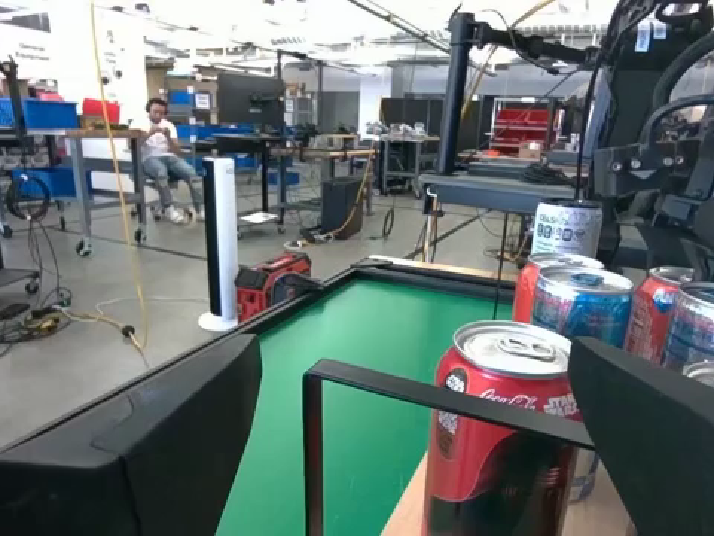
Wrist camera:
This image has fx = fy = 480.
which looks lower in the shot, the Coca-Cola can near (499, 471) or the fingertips In the shot, the Coca-Cola can near (499, 471) appears lower than the fingertips.
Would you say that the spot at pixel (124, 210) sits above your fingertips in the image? Yep.
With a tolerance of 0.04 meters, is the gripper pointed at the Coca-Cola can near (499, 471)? Nope.
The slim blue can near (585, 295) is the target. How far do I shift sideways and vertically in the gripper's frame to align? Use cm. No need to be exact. Move the gripper 10 centimeters to the right and 4 centimeters down.
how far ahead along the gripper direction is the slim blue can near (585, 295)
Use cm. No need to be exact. Looks like 13 centimeters.
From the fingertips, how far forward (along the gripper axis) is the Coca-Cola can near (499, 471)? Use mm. About 57 millimeters along the axis.
